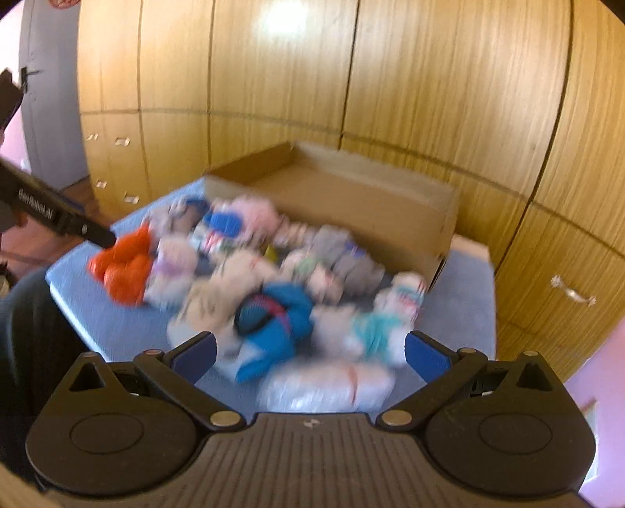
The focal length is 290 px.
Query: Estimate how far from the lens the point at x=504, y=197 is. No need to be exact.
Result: 0.39 m.
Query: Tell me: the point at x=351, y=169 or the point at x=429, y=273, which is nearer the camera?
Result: The point at x=429, y=273.
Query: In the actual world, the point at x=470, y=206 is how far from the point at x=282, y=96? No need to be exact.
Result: 0.40 m.
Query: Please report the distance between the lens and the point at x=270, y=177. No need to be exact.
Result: 0.45 m.
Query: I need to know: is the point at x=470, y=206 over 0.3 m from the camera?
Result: Yes.
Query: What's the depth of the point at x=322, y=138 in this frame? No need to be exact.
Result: 0.50 m.
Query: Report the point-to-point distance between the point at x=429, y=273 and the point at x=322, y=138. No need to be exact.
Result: 0.35 m.
